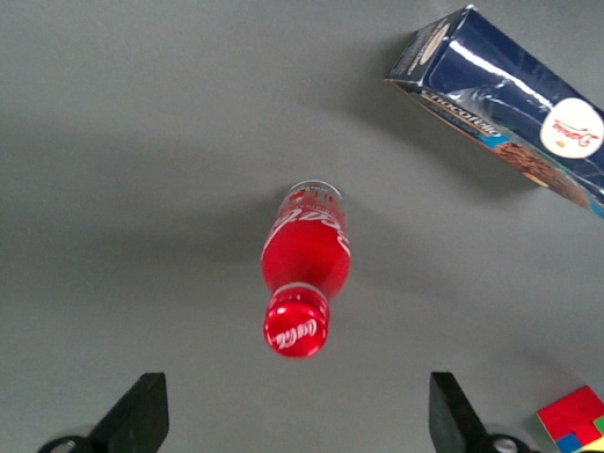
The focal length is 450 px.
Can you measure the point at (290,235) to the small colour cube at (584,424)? Roughly 33.5 centimeters
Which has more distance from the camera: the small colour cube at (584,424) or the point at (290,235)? The small colour cube at (584,424)
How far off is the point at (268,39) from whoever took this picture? Roughly 32.8 centimeters
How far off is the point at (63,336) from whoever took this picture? Roughly 41.3 centimeters
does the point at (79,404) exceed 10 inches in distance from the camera Yep
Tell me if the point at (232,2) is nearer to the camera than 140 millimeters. Nope
